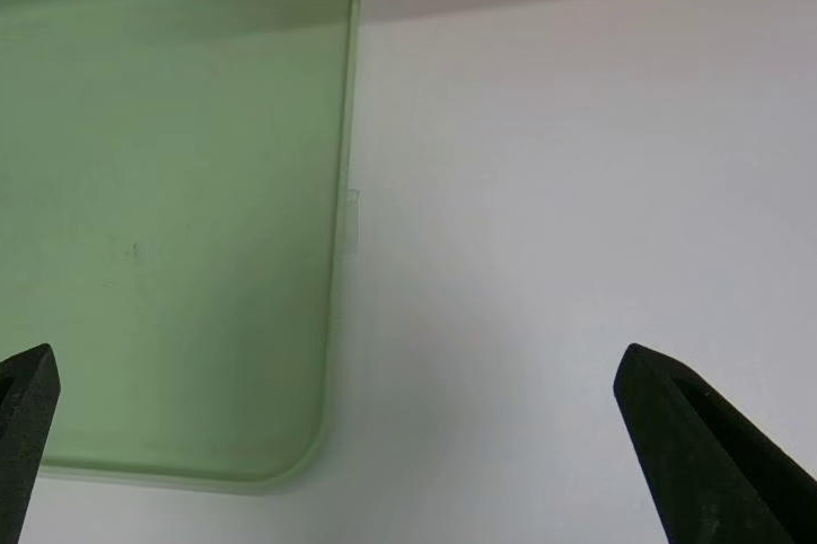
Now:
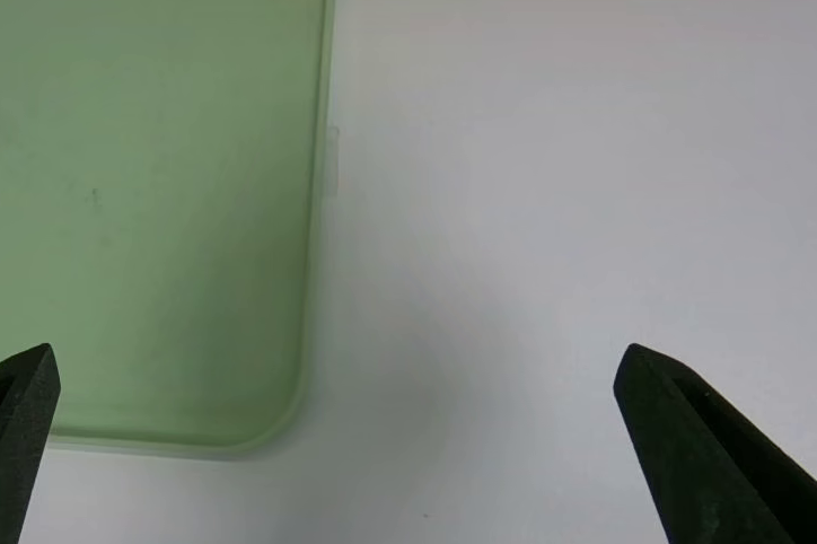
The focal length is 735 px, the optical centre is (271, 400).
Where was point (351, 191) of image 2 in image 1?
[369, 245]
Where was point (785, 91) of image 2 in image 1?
[769, 154]
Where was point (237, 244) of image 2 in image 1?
[264, 294]
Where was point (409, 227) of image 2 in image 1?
[422, 278]
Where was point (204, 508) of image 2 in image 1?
[233, 538]
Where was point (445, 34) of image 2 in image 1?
[454, 102]
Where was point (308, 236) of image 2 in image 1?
[329, 286]
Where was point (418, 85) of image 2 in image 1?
[429, 148]
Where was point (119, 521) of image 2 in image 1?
out of view
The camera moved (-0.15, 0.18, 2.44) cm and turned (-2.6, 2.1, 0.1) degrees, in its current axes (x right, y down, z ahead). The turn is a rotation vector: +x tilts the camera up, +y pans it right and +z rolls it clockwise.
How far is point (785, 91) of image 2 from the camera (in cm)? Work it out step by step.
In image 1: (769, 154)
Lens distortion: small
Corrected for the turn = (769, 154) rotated by (2.6, -2.1, -0.1) degrees = (738, 122)
Shift in x = 738 - 785 = -47 px
Pixels from centre = 738 - 271 = 467 px
Depth = (focal length * move right - pixels from centre * move ahead) / shift = (735 * (-0.15) - 467 * 2.44) / (-47) = (-110.25 - 1139.48) / (-47) = -1249.73 / (-47) = 26.6 cm
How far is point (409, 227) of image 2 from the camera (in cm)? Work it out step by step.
In image 1: (422, 278)
Lens distortion: small
Corrected for the turn = (422, 278) rotated by (2.6, -2.1, -0.1) degrees = (395, 244)
Shift in y = 244 - 227 = 17 px
Pixels from centre = 244 - 400 = -156 px
Depth = (focal length * move down - pixels from centre * move ahead) / shift = (735 * 0.18 - (-156) * 2.44) / 17 = (132.3 - (-380.64)) / 17 = 512.94 / 17 = 30.2 cm
